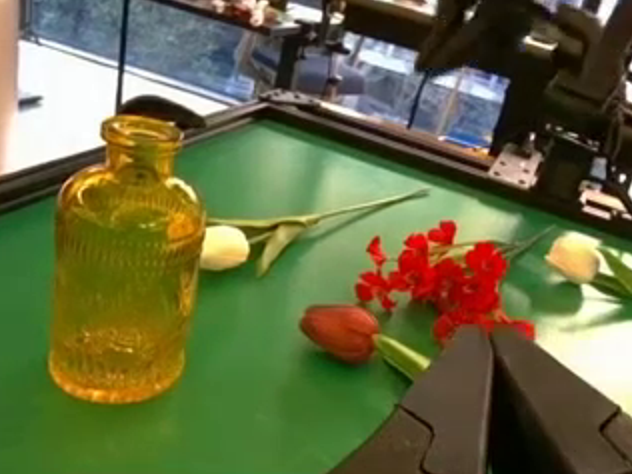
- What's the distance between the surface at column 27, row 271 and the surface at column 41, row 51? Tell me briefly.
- Roughly 377.1 cm in a straight line.
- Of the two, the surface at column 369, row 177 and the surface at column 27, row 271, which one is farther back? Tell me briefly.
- The farther one is the surface at column 369, row 177.
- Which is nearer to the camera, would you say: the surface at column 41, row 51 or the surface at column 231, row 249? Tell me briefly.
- The nearer one is the surface at column 231, row 249.
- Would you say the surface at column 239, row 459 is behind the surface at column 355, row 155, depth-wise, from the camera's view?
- no
